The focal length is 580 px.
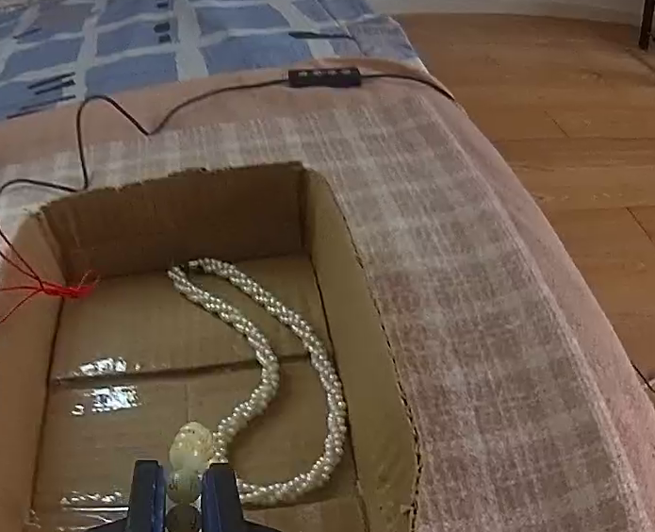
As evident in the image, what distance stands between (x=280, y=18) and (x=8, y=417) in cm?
67.4

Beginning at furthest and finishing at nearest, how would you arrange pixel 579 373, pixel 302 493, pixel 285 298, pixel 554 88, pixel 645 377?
1. pixel 554 88
2. pixel 645 377
3. pixel 285 298
4. pixel 579 373
5. pixel 302 493

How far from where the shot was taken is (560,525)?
23.3cm

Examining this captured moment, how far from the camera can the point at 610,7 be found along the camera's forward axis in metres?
1.699

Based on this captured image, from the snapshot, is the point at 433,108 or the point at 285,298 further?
the point at 433,108

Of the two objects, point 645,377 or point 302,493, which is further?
point 645,377

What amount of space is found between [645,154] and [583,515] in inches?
43.37

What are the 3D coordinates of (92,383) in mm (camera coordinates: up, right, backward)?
(-62, -122, -283)

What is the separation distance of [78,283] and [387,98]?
32.2 centimetres

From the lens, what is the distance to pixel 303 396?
0.280 m

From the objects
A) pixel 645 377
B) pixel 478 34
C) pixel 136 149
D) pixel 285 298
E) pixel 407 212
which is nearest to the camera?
pixel 285 298

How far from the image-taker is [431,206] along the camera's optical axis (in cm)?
39.2

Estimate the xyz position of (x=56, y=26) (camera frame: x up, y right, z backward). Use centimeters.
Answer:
(40.3, -41.4, -81.4)

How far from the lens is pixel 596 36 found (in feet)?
5.224

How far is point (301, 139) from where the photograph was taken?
0.465 metres

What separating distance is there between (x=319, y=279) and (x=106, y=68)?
0.487m

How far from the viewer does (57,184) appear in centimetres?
43.0

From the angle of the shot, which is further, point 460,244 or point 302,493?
point 460,244

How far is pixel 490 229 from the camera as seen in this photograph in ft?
1.197

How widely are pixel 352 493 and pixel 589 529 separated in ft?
0.376

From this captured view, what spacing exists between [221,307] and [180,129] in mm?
233

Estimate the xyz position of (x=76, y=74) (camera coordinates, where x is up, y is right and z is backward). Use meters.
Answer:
(0.247, -0.297, -0.647)

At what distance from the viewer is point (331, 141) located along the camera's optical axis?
0.463 meters
